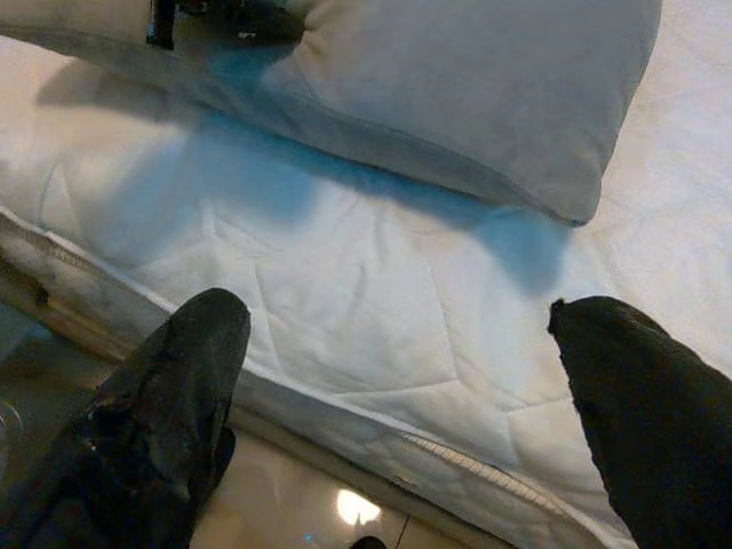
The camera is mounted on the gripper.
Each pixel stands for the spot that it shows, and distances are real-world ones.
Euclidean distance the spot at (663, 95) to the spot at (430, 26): 8.8 inches
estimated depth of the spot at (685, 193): 11.9 inches
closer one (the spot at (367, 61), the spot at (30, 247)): the spot at (367, 61)
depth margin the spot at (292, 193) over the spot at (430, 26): 3.5 inches
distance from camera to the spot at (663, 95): 13.4 inches
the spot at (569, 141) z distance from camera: 8.6 inches
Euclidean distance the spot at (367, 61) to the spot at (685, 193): 8.9 inches
